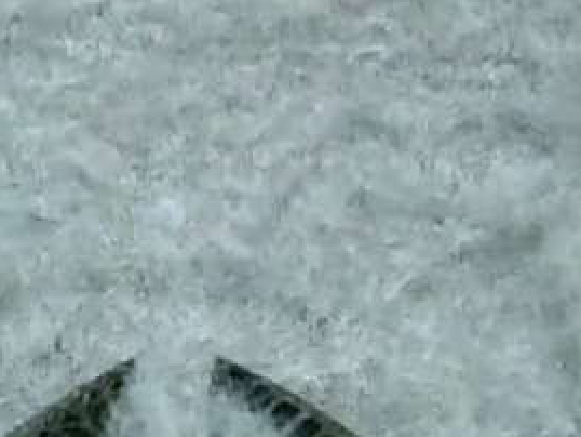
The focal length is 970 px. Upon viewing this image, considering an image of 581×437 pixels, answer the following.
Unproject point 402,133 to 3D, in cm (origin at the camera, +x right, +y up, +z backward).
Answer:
(2.1, 1.6, -19.0)

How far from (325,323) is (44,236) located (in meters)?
0.05

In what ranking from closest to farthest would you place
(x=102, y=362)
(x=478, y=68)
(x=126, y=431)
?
(x=126, y=431) → (x=102, y=362) → (x=478, y=68)

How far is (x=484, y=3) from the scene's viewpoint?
0.20 metres

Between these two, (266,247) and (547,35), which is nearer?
(266,247)

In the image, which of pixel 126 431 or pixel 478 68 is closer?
pixel 126 431

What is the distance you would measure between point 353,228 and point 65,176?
0.178 feet

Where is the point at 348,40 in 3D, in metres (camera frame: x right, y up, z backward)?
(0.012, 0.036, -0.198)

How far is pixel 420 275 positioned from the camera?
17.9cm

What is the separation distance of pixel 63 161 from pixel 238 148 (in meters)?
0.03

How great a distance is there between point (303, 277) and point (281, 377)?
1.9cm

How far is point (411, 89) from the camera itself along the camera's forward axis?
0.638 ft

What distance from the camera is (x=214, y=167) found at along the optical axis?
0.601ft

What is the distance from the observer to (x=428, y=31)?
20.0 centimetres

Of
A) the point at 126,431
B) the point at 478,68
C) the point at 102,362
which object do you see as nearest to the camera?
the point at 126,431

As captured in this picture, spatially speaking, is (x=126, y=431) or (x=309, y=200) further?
(x=309, y=200)

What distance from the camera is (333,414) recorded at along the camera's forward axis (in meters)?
0.17

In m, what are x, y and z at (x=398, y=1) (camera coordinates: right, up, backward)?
(0.022, 0.044, -0.203)

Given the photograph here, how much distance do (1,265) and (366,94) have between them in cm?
7.7

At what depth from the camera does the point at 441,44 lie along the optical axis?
0.654 ft

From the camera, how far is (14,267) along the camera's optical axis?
0.17 meters

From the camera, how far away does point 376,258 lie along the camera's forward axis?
0.588ft
